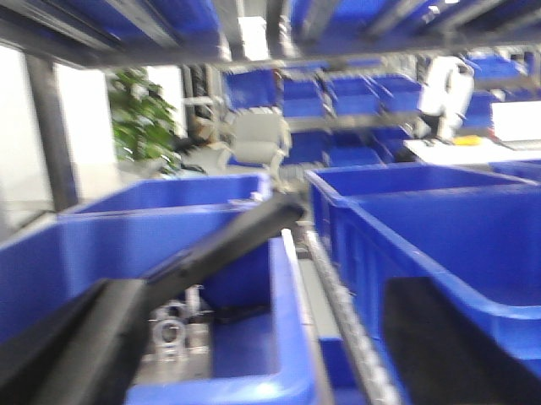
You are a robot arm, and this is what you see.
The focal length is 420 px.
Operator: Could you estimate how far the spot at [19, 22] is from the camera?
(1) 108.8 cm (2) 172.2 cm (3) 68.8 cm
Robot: (3) 68.8 cm
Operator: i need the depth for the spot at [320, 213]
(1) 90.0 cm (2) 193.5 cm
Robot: (1) 90.0 cm
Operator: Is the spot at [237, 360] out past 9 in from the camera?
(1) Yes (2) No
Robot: (1) Yes
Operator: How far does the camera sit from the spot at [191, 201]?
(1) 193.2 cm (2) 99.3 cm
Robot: (2) 99.3 cm
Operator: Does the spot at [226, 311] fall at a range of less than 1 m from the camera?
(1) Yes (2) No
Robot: (1) Yes
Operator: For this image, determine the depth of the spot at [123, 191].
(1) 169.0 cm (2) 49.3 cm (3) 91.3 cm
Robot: (3) 91.3 cm
